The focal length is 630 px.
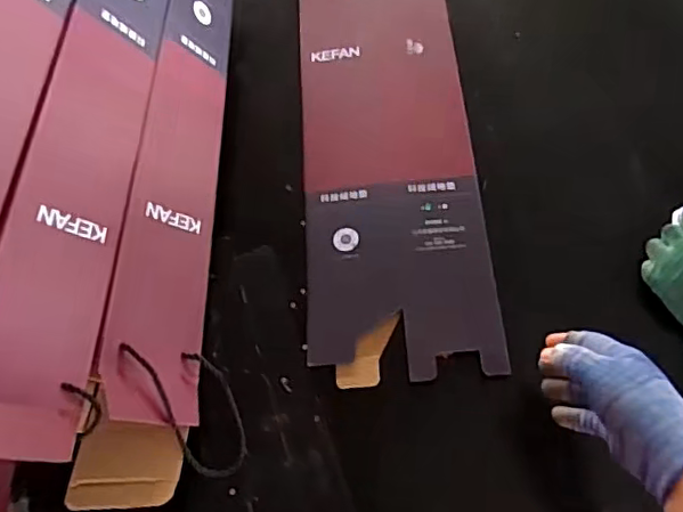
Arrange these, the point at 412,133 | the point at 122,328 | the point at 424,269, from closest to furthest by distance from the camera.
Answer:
the point at 122,328
the point at 424,269
the point at 412,133

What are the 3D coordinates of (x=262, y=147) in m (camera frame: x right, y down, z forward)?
(-0.088, -0.125, 0.731)

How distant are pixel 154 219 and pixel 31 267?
12.5 cm

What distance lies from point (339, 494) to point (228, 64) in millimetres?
491

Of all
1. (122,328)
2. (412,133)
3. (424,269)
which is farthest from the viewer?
(412,133)

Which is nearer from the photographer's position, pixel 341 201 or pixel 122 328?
pixel 122 328

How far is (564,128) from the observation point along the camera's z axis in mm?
727

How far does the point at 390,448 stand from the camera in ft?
1.959

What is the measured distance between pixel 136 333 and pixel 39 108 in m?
0.211

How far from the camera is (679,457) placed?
1.311ft

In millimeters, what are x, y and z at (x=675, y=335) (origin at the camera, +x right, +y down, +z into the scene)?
(336, 80, 619)

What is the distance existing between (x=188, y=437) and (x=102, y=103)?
0.316 metres

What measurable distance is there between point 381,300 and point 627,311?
9.97 inches

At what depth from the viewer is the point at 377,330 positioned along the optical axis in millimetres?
636

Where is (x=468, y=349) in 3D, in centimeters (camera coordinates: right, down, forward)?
(12.4, 9.0, 61.3)

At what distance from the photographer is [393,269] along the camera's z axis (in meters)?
0.657

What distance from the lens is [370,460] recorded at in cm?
59.5

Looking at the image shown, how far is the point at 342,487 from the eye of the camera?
58.8 centimetres

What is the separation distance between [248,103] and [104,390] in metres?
0.363

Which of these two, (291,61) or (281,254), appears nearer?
(281,254)

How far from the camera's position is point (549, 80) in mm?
749

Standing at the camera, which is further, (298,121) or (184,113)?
(298,121)

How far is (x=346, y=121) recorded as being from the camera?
29.09 inches
